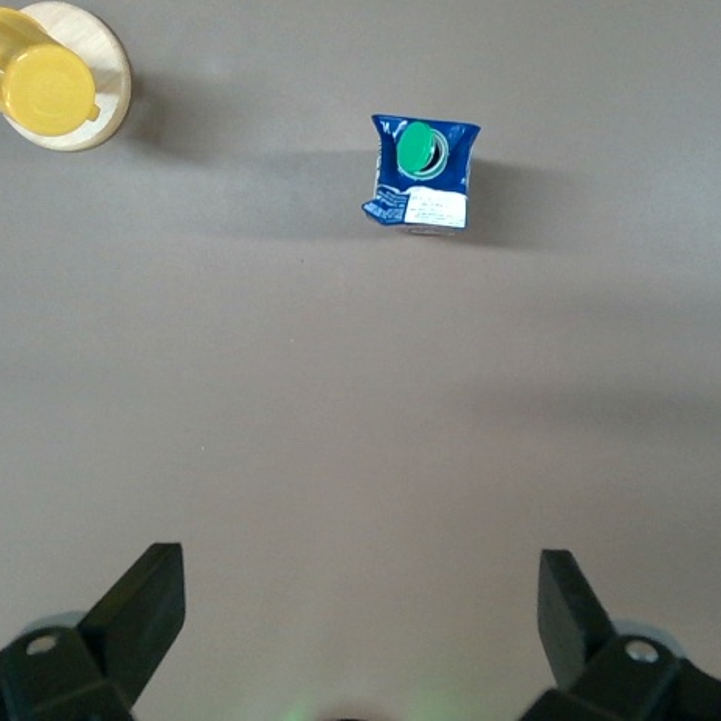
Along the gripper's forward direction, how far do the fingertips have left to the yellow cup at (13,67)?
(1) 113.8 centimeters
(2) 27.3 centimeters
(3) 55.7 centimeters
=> (2)
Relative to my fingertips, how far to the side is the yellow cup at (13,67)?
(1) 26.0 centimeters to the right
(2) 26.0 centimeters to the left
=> (2)
